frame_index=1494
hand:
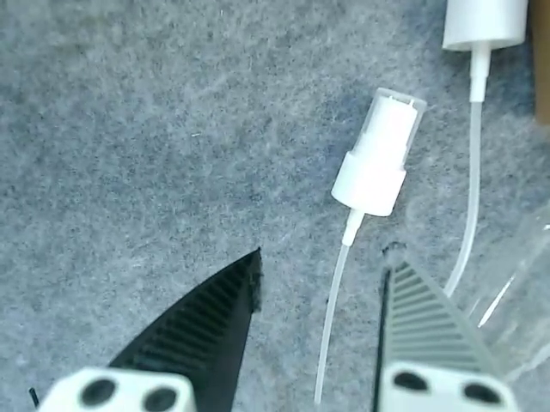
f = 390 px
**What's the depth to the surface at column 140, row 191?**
Around 16.3 cm.

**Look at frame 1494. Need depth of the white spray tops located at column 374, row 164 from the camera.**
Around 13.2 cm.

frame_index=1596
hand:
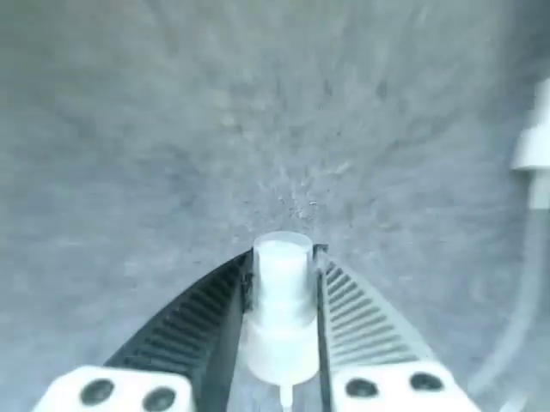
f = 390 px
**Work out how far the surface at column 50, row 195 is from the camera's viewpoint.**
Around 23.3 cm.

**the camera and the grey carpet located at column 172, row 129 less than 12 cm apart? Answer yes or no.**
No.

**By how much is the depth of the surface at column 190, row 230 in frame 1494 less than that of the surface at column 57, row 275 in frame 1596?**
7.6 cm.

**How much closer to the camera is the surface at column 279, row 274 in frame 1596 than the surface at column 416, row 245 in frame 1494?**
3.5 cm.

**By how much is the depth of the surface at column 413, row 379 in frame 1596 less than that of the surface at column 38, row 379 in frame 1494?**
12.8 cm.

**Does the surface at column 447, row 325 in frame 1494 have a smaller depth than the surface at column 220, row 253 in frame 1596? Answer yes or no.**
Yes.

